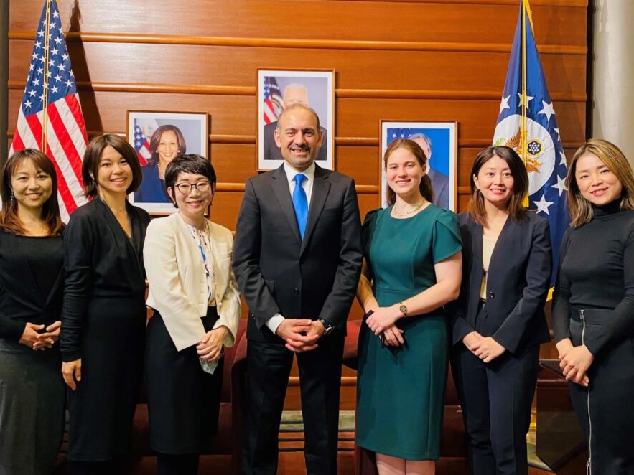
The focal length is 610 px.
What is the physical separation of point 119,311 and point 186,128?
2.12 meters

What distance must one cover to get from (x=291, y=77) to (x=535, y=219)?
7.51 ft

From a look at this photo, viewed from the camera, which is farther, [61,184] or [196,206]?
[61,184]

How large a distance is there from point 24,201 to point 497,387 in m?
1.96

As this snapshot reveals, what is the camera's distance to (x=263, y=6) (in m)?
4.18

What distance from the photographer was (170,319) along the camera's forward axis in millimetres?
2224

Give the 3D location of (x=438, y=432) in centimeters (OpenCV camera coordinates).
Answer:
(46, 75, 232)

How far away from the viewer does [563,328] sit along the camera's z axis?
2.23 metres

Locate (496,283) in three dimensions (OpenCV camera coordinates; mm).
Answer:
(684, 174, 2319)

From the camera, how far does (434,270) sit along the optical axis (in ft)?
7.76

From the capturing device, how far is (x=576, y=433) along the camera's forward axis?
2.74 metres

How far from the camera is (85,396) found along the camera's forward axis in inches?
88.2

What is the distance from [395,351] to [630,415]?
0.83 m

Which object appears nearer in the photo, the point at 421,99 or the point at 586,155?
the point at 586,155

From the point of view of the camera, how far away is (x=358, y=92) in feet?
13.8

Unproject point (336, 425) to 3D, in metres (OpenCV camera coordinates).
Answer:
(0.07, 0.73, 2.34)

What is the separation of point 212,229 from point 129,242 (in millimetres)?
322

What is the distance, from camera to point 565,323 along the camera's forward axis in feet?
7.34

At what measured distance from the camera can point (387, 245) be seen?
93.6 inches

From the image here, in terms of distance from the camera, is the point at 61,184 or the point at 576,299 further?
the point at 61,184

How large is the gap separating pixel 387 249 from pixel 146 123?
2388 mm
